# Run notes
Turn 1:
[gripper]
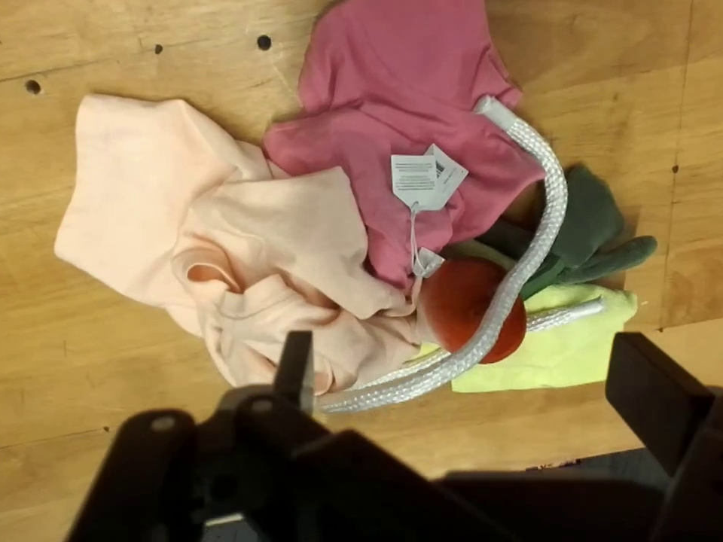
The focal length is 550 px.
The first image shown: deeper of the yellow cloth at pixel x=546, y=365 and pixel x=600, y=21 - The yellow cloth at pixel x=546, y=365
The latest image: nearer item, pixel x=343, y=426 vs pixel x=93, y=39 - Pixel x=93, y=39
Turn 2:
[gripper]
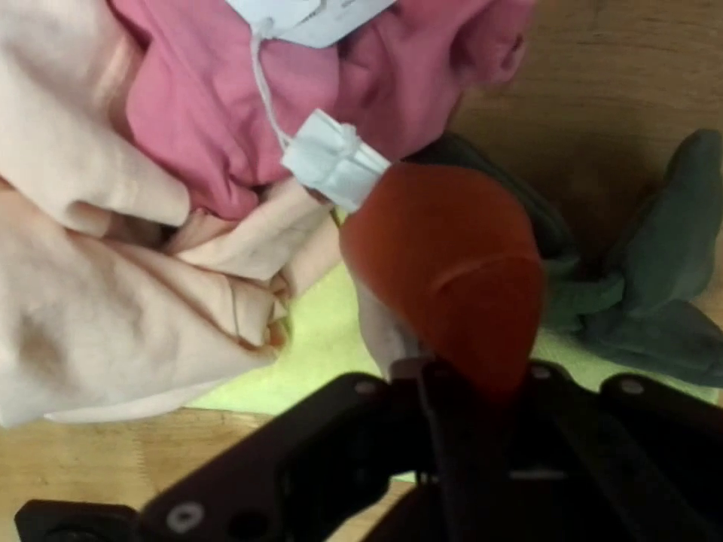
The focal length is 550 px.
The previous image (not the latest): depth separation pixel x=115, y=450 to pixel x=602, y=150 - 0.32 m
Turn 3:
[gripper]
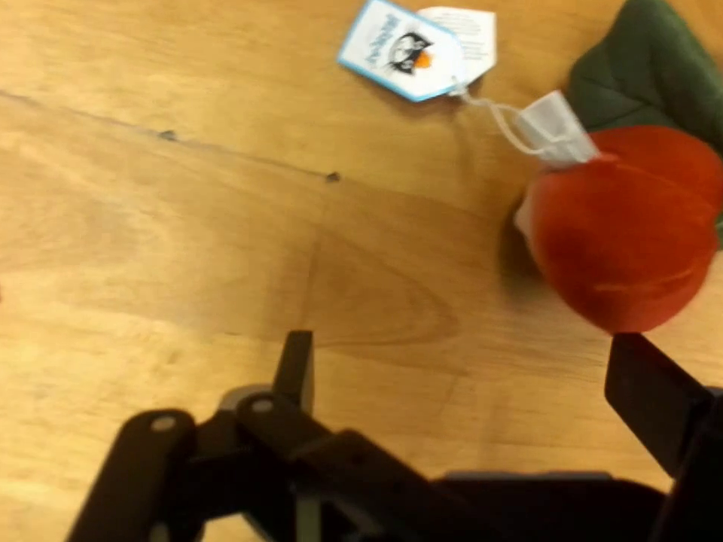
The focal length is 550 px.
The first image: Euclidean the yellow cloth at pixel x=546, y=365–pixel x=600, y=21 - 0.26 m
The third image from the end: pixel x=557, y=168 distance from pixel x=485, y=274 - 0.09 m
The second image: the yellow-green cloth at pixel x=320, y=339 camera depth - 0.25 m
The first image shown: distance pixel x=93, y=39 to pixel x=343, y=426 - 0.38 m
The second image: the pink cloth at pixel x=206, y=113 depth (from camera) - 0.16 m
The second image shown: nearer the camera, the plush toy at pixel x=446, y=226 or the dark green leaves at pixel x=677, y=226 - The plush toy
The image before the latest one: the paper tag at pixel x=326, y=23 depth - 0.18 m
